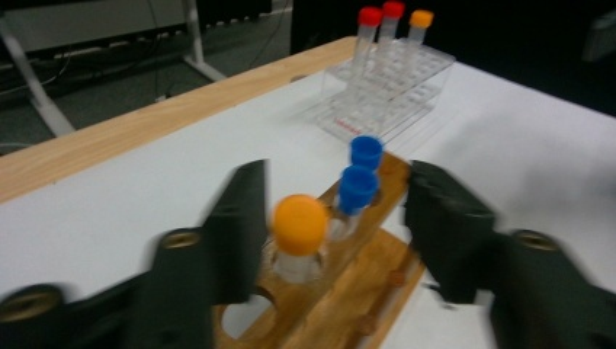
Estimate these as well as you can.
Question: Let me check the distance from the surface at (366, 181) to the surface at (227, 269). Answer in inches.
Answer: About 3.0 in apart.

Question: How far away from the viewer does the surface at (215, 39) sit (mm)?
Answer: It's about 2139 mm away.

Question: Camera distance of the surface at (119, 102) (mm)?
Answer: Its depth is about 1470 mm.

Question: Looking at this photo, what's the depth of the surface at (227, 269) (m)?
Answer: Approximately 0.079 m.

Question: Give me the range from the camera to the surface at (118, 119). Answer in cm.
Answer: Somewhere near 38.4 cm.

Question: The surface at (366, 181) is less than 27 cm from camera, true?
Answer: yes

